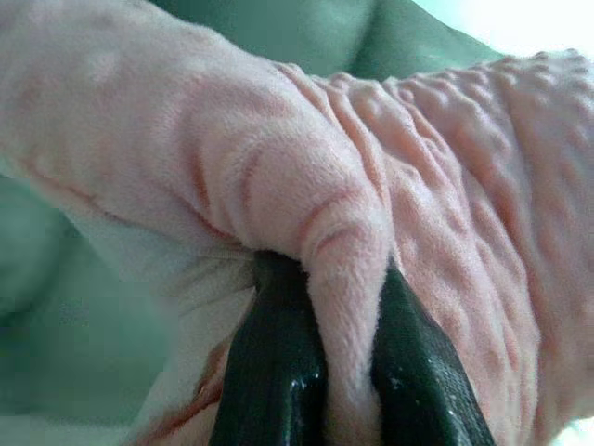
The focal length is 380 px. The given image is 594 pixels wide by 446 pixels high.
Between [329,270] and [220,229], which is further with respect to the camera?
[220,229]

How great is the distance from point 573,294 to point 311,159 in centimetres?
11.0

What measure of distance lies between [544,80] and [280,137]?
15.3 cm

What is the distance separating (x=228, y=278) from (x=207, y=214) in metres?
0.02

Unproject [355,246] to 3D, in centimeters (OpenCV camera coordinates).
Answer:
(0.9, 0.3, 6.0)

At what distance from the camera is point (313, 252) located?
64mm

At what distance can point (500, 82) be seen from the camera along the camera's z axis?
0.548 feet

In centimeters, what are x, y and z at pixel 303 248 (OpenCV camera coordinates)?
(0.1, 0.4, 6.6)

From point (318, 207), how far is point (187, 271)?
5.5 cm

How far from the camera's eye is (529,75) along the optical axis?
0.543 feet

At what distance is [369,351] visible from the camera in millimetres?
57

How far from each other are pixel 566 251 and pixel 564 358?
3.5 centimetres

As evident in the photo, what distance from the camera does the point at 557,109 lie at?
0.500 feet

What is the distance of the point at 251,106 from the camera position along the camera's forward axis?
0.08 m

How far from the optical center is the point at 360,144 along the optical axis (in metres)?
0.11

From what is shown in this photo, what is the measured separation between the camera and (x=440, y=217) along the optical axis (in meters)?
0.11

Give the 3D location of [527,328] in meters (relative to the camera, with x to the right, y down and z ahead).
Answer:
(0.068, 0.030, 0.111)

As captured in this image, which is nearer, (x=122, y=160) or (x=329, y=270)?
(x=329, y=270)

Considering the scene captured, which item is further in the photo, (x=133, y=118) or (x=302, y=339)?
(x=133, y=118)

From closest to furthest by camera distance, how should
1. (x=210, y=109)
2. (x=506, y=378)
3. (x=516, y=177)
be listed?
1. (x=210, y=109)
2. (x=506, y=378)
3. (x=516, y=177)

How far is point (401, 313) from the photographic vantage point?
0.06 m

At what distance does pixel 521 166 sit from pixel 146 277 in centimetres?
13.7

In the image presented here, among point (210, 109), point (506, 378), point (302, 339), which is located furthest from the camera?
point (506, 378)
